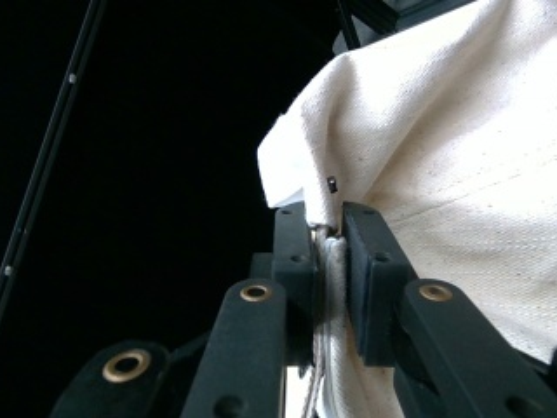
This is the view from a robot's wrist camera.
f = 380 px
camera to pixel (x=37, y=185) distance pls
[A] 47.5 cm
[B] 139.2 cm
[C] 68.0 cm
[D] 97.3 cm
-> D
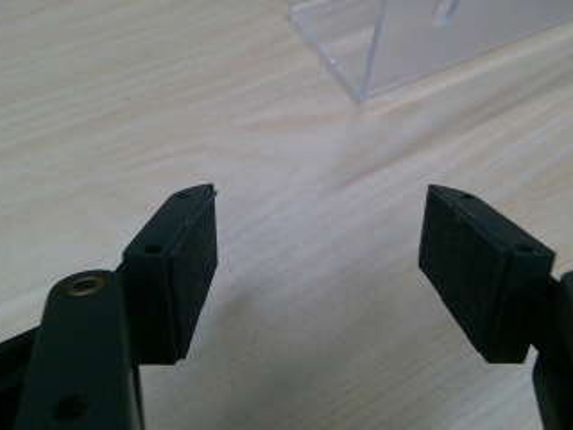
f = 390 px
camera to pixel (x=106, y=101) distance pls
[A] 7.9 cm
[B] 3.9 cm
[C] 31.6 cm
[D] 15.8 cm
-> D
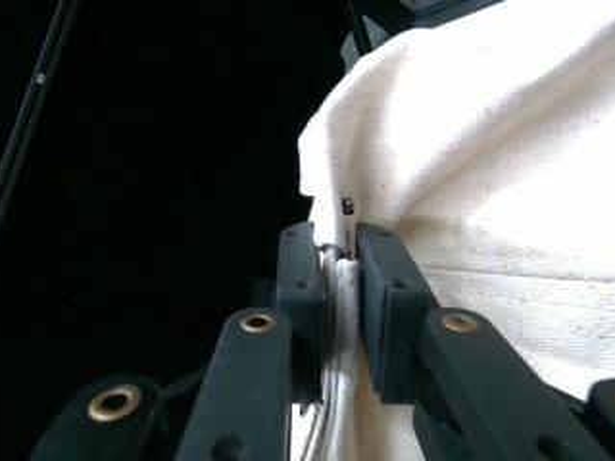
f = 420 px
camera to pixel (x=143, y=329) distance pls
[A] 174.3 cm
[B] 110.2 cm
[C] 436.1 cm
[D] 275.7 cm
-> B
